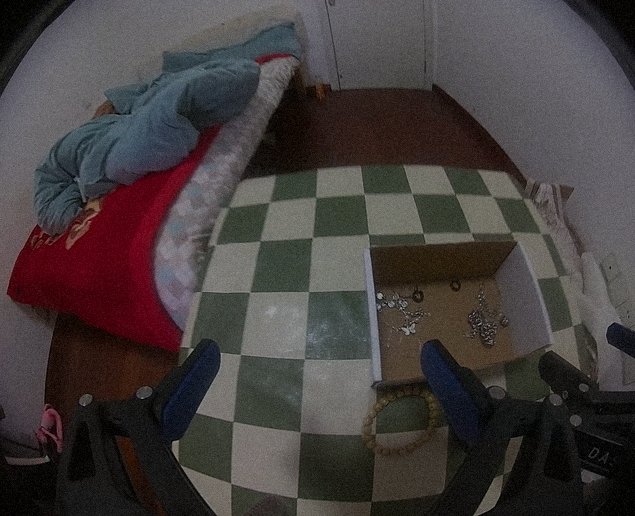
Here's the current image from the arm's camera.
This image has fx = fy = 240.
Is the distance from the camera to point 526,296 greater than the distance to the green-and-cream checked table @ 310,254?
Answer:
No
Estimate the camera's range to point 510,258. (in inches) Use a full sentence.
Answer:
From the viewpoint of this photo, point 510,258 is 8.4 inches away.
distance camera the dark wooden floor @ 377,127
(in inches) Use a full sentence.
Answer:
The dark wooden floor @ 377,127 has a depth from the camera of 51.0 inches.
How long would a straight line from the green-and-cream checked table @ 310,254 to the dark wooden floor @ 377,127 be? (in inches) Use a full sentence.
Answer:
Measured in 3D, the distance from the green-and-cream checked table @ 310,254 to the dark wooden floor @ 377,127 is 53.3 inches.
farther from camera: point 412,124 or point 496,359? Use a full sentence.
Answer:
Comparing how far point 412,124 and point 496,359 are from the camera, the farther is point 412,124.
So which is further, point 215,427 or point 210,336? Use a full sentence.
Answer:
Of point 215,427 and point 210,336, the one farther from the camera is point 210,336.
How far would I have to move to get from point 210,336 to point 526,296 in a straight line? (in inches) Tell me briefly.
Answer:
Between point 210,336 and point 526,296, the distance is 14.6 inches.
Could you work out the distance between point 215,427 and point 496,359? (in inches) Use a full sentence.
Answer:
The direct distance between point 215,427 and point 496,359 works out to 12.9 inches.
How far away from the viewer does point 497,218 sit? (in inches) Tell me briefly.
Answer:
Measured from the camera, point 497,218 is 11.9 inches away.
